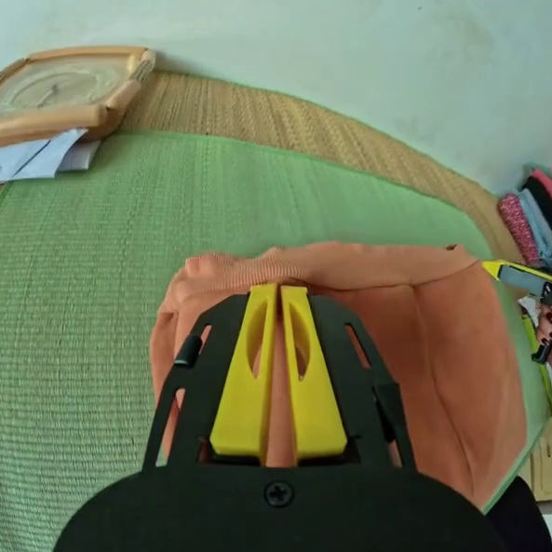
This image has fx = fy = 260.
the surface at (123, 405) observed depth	15 cm
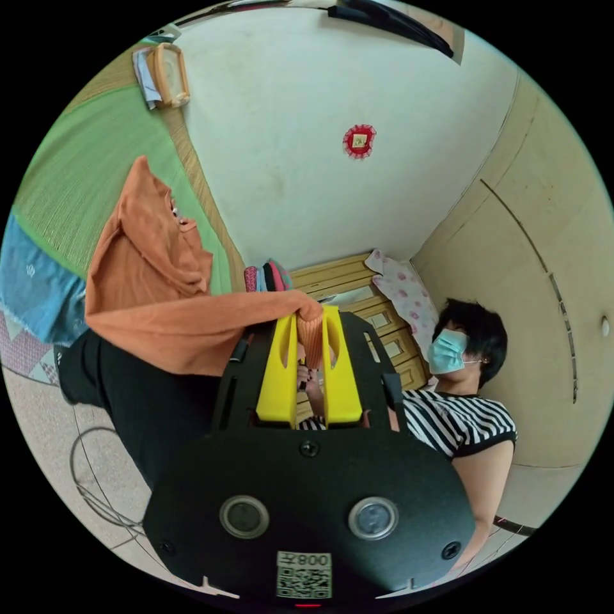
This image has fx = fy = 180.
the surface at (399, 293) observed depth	183 cm
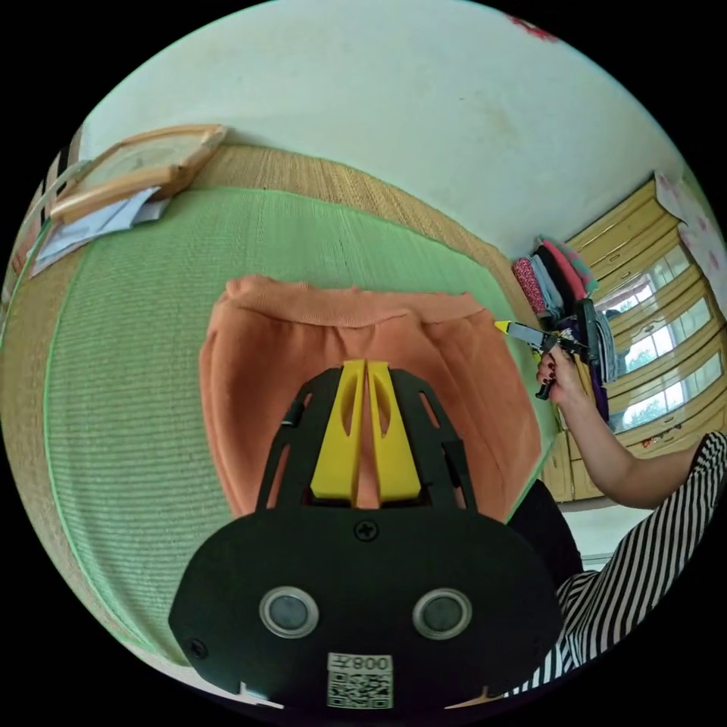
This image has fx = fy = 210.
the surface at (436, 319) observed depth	26 cm
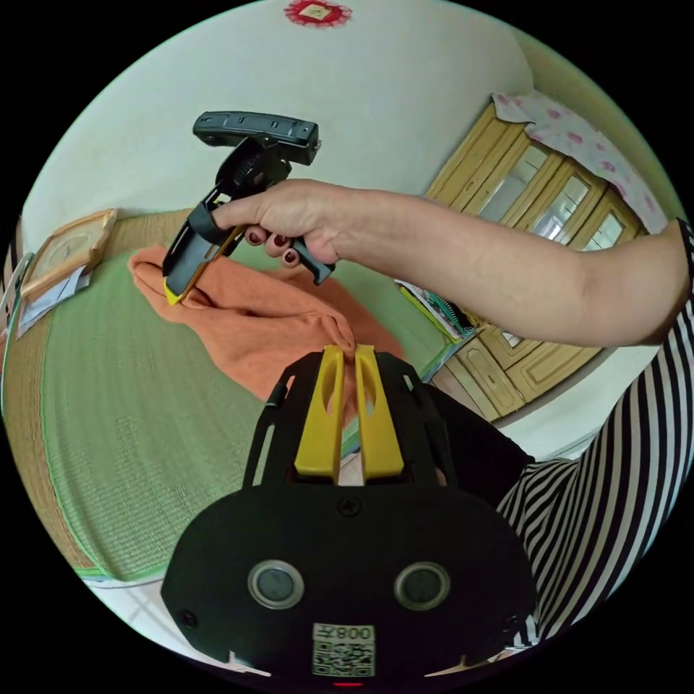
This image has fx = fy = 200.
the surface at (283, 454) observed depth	6 cm
